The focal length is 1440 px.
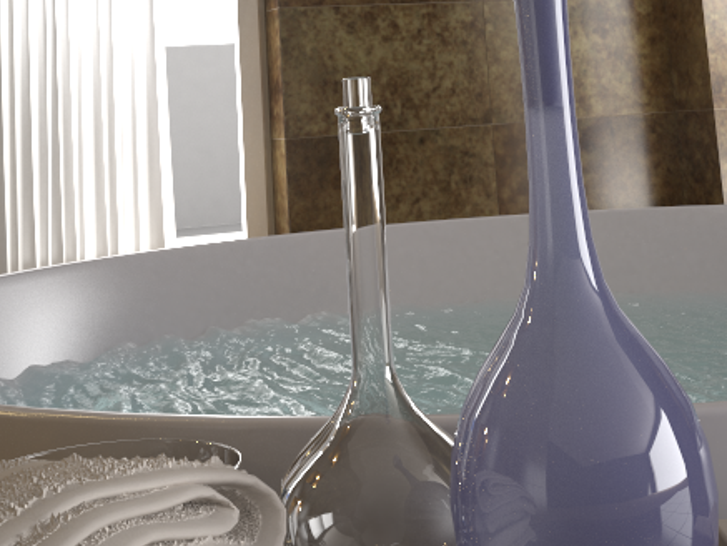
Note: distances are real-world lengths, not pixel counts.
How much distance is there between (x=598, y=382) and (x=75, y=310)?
1636mm

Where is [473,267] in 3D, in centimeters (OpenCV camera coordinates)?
(19, -1, 265)

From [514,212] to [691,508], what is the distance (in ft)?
11.7

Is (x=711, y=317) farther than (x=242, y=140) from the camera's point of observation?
No

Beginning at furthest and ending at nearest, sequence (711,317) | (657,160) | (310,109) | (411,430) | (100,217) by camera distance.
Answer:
(657,160)
(310,109)
(100,217)
(711,317)
(411,430)

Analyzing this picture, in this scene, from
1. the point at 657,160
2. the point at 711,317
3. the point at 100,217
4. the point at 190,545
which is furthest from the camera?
the point at 657,160

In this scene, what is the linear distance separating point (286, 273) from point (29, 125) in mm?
1381

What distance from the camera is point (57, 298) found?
2280mm

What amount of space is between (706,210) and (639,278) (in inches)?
6.7

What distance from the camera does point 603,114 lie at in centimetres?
439

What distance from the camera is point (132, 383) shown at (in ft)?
6.61

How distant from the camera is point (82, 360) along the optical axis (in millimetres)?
2257

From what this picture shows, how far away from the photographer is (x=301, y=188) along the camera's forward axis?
405cm

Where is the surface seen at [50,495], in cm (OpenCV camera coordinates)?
(-13, 9, 68)

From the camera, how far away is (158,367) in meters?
2.16

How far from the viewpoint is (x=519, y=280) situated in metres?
2.64

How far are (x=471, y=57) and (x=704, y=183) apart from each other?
0.80 metres

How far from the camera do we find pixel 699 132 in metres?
4.38

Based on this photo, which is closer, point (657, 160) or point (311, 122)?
point (311, 122)

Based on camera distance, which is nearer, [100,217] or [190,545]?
[190,545]

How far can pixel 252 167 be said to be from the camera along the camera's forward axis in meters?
4.10

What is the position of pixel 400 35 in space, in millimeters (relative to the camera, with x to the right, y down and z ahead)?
(104, -653, 4123)

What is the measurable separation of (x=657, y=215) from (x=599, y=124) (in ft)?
5.83
